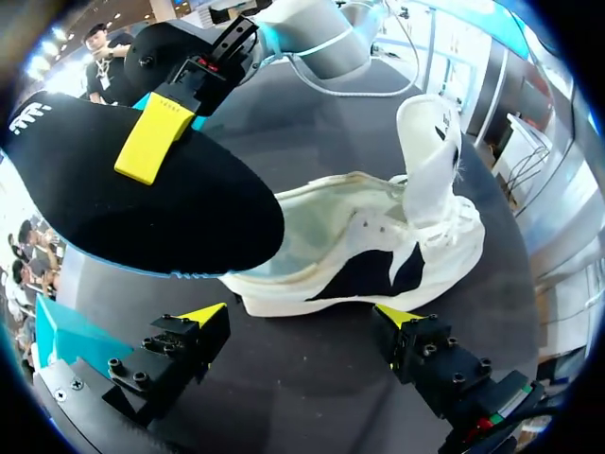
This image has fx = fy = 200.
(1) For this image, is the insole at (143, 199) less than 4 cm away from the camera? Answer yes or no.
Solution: No.
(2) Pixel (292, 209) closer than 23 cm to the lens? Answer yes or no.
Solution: Yes.
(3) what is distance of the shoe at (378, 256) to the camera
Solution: 12.5 cm.
